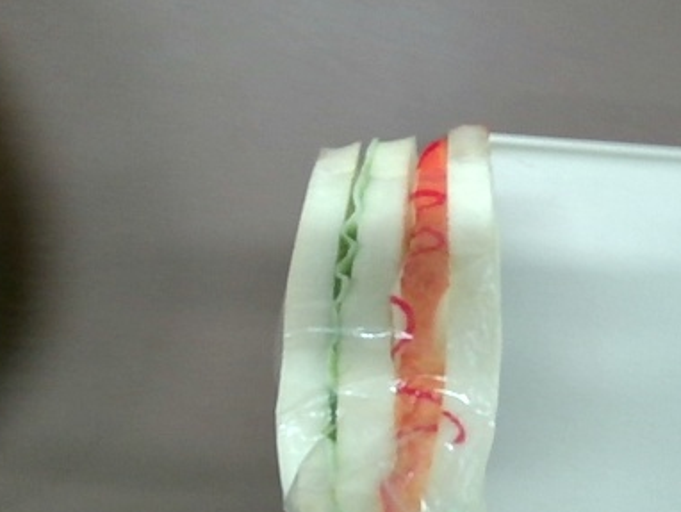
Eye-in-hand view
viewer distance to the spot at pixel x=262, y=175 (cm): 32.4
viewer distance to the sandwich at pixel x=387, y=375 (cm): 13.9
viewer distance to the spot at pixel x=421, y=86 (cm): 31.2
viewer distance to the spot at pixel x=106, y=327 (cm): 34.0
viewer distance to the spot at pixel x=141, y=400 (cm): 34.6
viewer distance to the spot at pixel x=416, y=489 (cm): 12.6
